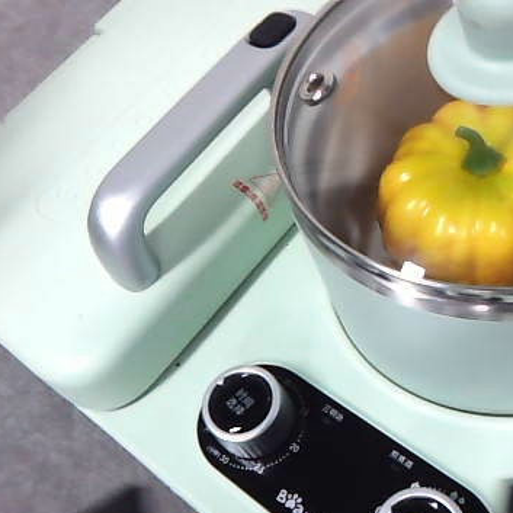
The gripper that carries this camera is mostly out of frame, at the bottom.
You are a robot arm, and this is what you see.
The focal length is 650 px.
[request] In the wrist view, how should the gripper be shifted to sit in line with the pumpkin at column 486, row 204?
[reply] right by 5.9cm and up by 3.4cm
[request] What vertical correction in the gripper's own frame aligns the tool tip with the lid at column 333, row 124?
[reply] up by 6.1cm
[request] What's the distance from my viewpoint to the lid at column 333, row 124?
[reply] 24.9cm
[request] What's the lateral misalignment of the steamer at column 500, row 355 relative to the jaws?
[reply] right by 5.6cm
